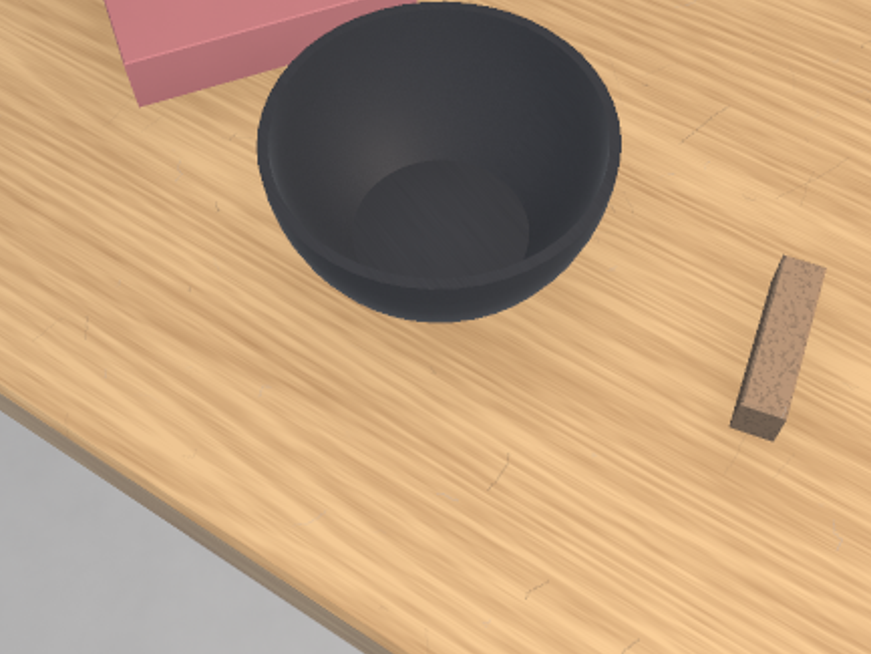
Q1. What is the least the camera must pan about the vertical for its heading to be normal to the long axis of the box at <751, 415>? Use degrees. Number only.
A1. 68

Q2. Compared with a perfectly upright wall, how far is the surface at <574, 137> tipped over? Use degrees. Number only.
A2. 19

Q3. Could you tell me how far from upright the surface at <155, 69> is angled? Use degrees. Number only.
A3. 0

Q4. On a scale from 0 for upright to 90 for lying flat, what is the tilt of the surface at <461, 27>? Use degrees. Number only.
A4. 5

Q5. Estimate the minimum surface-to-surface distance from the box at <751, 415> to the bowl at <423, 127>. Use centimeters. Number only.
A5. 5.7

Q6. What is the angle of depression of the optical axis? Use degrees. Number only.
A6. 61

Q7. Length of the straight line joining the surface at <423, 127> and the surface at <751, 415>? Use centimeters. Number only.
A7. 14.0

